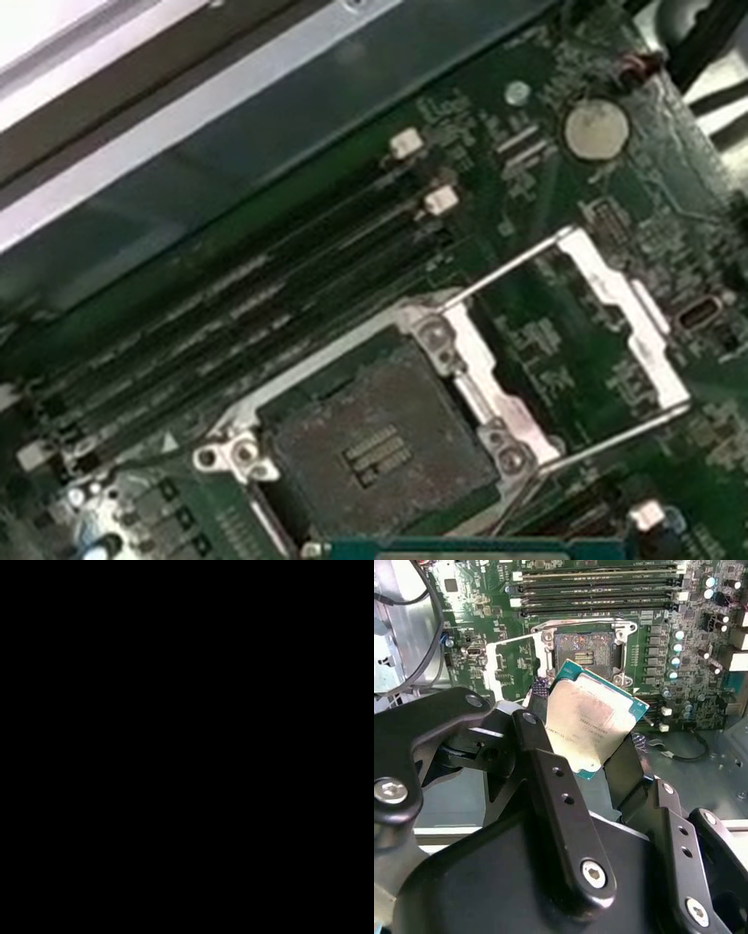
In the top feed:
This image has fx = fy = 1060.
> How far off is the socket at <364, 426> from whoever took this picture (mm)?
335 mm
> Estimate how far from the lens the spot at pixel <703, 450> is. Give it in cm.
33.3 cm
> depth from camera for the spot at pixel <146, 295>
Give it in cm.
34.0 cm
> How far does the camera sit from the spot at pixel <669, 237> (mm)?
334 mm
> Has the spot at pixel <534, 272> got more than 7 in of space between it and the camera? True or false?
true
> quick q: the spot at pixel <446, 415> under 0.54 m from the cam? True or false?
true
